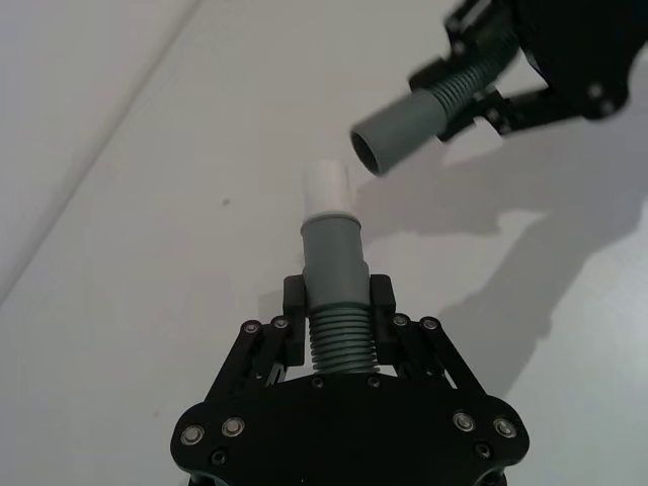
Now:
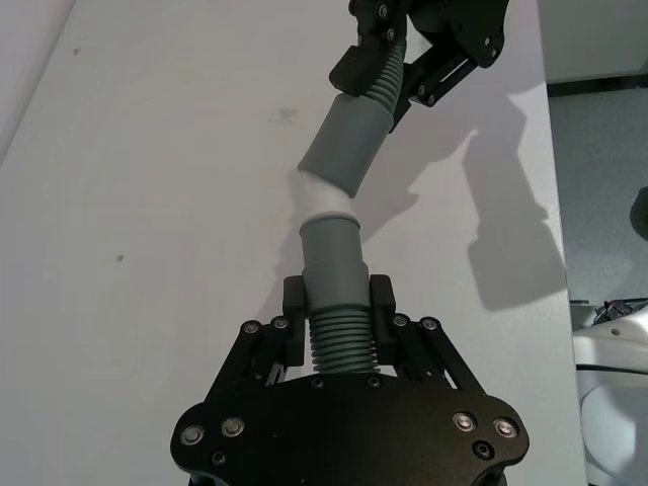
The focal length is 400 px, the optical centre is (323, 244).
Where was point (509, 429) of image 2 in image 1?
on the gripper
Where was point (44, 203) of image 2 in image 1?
[172, 139]
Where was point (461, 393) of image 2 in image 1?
on the gripper
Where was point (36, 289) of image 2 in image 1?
[152, 217]
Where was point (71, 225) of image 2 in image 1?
[192, 164]
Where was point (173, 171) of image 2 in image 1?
[296, 129]
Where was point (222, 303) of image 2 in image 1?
hidden
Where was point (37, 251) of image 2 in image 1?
[159, 182]
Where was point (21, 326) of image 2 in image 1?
[133, 248]
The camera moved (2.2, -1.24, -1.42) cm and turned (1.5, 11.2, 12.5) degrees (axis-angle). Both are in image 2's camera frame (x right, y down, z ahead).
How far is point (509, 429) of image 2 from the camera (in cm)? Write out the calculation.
In image 1: it moves with the camera, so can't triangulate
Estimated depth ~ 10.8 cm
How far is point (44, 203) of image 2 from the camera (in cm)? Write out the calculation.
In image 1: (172, 139)
Lens distortion: small
Without the rotation = (172, 139) rotated by (-1.5, -11.2, -12.5) degrees = (55, 187)
Parallax in y = 187 - 203 = -16 px
Pixels from centre = 187 - 244 = -57 px
Depth = (focal length * move down - pixels from centre * move ahead) / parallax = (400 * (-1.24) - (-57) * (-1.42)) / (-16) = (-496 - 80.94) / (-16) = -576.94 / (-16) = 36.1 cm
